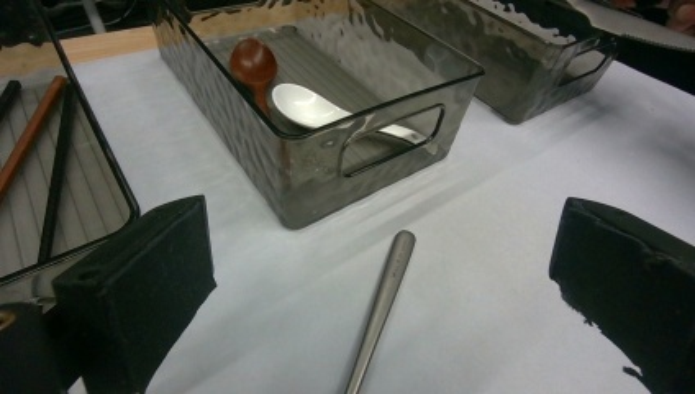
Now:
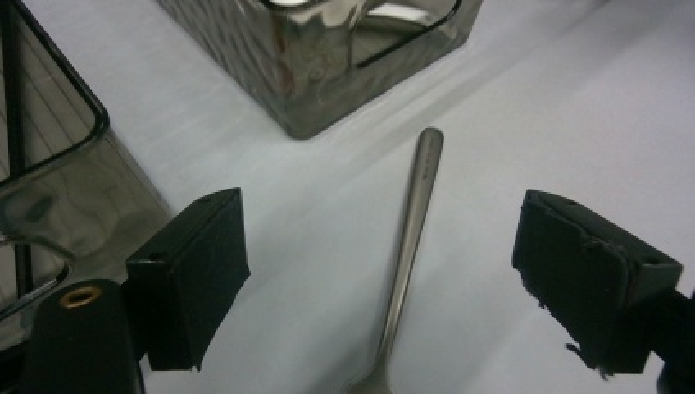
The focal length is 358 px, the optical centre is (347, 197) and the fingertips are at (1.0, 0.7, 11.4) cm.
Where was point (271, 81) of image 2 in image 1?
[272, 180]
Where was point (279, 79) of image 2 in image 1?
[278, 181]
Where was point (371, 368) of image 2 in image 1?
out of view
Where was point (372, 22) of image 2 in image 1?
[370, 134]
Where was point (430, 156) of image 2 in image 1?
[401, 257]
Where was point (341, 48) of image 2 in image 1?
[333, 163]
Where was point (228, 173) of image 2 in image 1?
[225, 253]
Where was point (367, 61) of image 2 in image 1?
[355, 172]
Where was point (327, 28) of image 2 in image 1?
[322, 149]
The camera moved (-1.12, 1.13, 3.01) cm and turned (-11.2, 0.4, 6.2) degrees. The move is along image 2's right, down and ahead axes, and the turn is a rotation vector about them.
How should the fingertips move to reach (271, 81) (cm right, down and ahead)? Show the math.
Match in image 1: (272, 180)
Lens distortion: small
With the camera's turn undone = (272, 180) rotated by (11.2, -0.4, -6.2) degrees = (262, 117)
Disparity in y = 117 - 81 = 36 px
Pixels from centre = 117 - 197 = -80 px
Depth = (focal length * move down - pixels from centre * move ahead) / disparity = (358 * 1.13 - (-80) * 3.01) / 36 = (404.54 - (-240.8)) / 36 = 645.34 / 36 = 17.9 cm
Right of the camera = (x - centre x) * depth / focal length = (271 - 347) * 17.9 / 358 = -3.8 cm
Down from the camera = (y - centre y) * depth / focal length = (81 - 197) * 17.9 / 358 = -5.8 cm
Offset = (right, down, depth) - fingertips = (-3.8, -5.8, 17.9) - (1.0, 0.7, 11.4) = (-4.8, -6.5, 6.5) cm
If I closed now, would that point be between the fingertips? no
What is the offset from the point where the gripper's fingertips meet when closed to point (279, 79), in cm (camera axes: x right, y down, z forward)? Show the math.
Match in image 1: (278, 181)
Lens distortion: small
With the camera's turn undone = (278, 181) rotated by (11.2, -0.4, -6.2) degrees = (268, 117)
Disparity in y = 117 - 79 = 38 px
Pixels from centre = 117 - 197 = -80 px
Depth = (focal length * move down - pixels from centre * move ahead) / disparity = (358 * 1.13 - (-80) * 3.01) / 38 = (404.54 - (-240.8)) / 38 = 645.34 / 38 = 17.0 cm
Right of the camera = (x - centre x) * depth / focal length = (279 - 347) * 17.0 / 358 = -3.2 cm
Down from the camera = (y - centre y) * depth / focal length = (79 - 197) * 17.0 / 358 = -5.6 cm
Offset = (right, down, depth) - fingertips = (-3.2, -5.6, 17.0) - (1.0, 0.7, 11.4) = (-4.2, -6.3, 5.6) cm
If I closed now, would that point be between the fingertips? no
